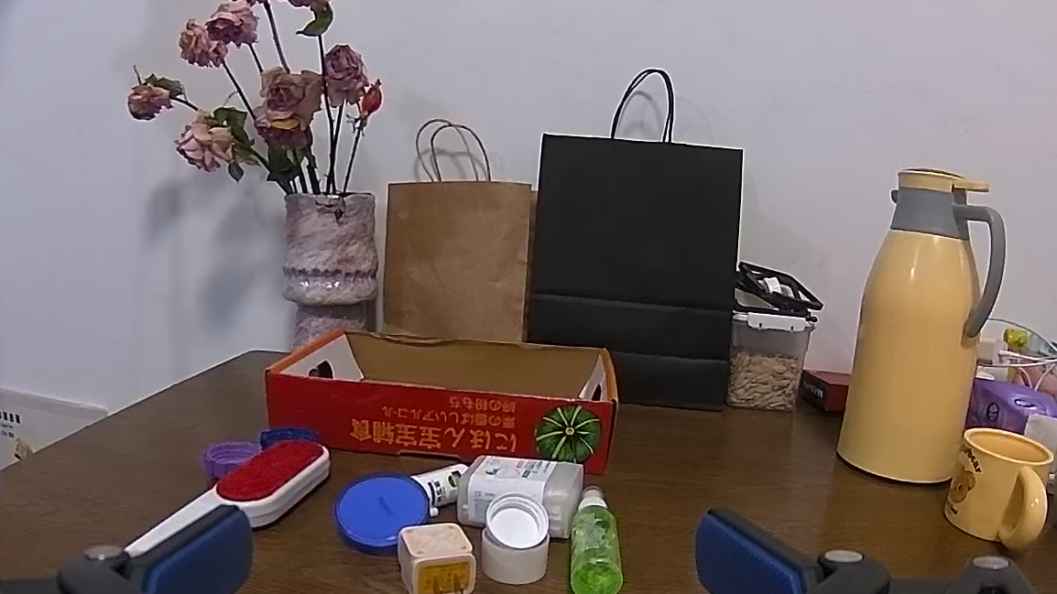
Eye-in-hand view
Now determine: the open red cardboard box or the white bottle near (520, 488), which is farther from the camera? open red cardboard box
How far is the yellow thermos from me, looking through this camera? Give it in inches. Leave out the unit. 21.8
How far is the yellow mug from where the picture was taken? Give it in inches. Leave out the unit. 17.2
